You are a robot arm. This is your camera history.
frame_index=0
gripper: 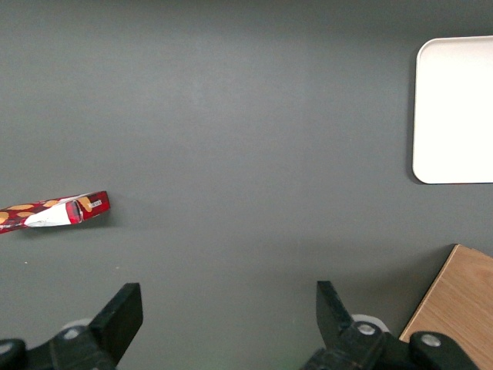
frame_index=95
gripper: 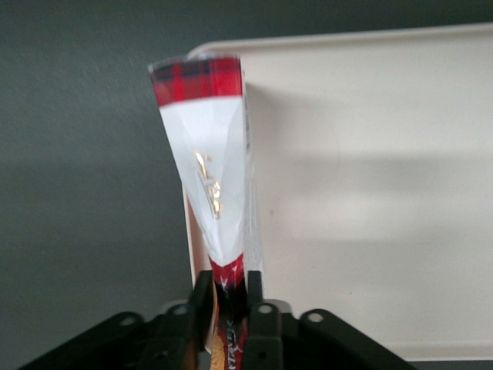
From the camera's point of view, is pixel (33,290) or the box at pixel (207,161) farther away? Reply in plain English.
Pixel (33,290) is deeper.
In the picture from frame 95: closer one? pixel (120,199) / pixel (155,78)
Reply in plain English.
That would be pixel (155,78).
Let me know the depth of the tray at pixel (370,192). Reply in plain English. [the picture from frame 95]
Its depth is about 22.8 cm.
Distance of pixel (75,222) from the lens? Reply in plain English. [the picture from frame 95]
Maybe 24.5 cm.
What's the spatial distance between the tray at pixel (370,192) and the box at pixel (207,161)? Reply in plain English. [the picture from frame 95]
Estimated: 15.1 cm.
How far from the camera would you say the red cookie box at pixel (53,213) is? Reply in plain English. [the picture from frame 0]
It's about 51.1 cm away.
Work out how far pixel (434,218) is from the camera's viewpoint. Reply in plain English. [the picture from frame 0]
It's about 58.0 cm away.
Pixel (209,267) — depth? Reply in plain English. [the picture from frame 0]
Maybe 62.0 cm.
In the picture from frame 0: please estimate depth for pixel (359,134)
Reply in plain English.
The depth is 56.8 cm.
